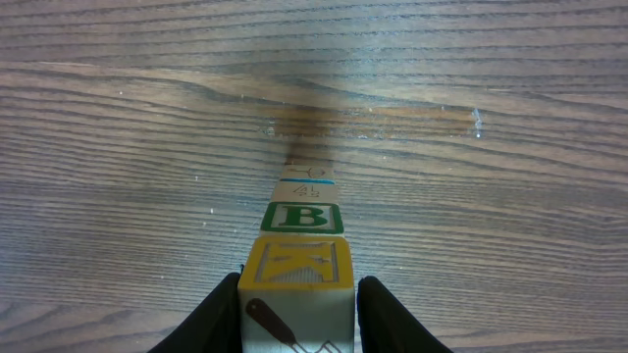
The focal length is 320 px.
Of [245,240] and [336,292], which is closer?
[336,292]

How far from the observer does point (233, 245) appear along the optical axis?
21.0 cm

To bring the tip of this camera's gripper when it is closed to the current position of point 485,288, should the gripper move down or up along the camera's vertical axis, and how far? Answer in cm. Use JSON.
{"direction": "down", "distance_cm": 4.3}

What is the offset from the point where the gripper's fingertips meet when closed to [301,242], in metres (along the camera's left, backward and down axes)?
(0.003, -0.008, -0.013)

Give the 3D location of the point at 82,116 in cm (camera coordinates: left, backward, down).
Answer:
(13.6, -18.8, -3.5)

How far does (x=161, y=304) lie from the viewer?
0.730 ft

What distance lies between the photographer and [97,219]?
0.206m

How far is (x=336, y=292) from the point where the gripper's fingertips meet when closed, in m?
0.015

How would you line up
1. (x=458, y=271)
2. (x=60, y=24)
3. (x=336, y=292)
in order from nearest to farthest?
(x=336, y=292)
(x=60, y=24)
(x=458, y=271)

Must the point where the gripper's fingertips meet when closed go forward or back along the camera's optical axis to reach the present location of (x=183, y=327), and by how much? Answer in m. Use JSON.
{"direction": "back", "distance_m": 0.031}

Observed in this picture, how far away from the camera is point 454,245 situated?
20.8cm

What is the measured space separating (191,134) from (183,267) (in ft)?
0.298

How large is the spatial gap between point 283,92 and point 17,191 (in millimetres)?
182

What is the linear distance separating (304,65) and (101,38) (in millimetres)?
115

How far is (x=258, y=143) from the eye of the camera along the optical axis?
7.54 inches

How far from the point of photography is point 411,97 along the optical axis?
7.22 inches

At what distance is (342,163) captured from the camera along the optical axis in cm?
19.4

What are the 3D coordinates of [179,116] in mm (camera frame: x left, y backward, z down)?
(78, -188, -35)

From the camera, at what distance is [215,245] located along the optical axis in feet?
0.689

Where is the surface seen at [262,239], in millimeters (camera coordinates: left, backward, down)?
(16, -104, 21)

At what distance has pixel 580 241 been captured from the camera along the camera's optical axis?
206mm

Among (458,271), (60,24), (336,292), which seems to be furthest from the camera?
(458,271)

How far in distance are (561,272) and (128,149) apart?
293mm

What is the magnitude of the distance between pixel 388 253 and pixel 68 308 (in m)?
0.228

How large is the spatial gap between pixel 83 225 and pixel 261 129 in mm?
135

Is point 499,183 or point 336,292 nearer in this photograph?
point 336,292
